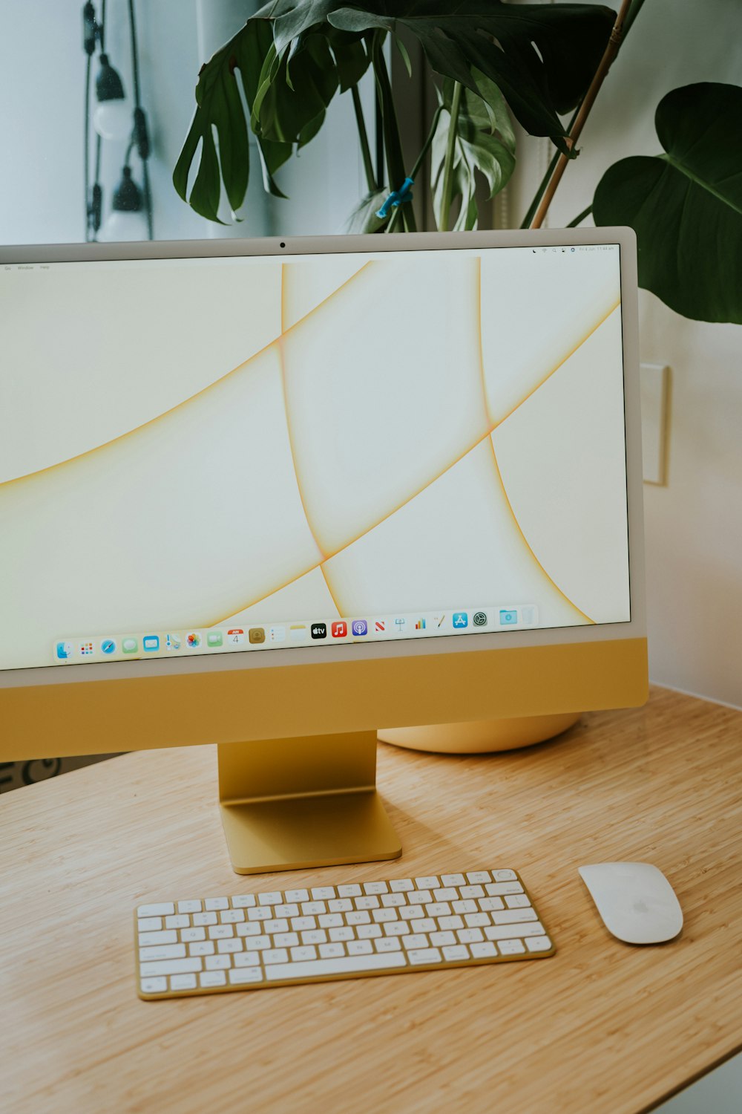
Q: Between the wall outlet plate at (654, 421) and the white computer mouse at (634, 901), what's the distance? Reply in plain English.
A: It's about 21.8 inches.
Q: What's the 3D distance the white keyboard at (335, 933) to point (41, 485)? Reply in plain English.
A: Just about 14.3 inches.
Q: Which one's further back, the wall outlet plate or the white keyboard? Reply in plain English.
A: The wall outlet plate sits farther back.
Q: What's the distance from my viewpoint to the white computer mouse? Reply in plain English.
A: Its depth is about 40.9 inches.
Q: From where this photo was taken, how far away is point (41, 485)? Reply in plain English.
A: 40.4 inches, roughly.
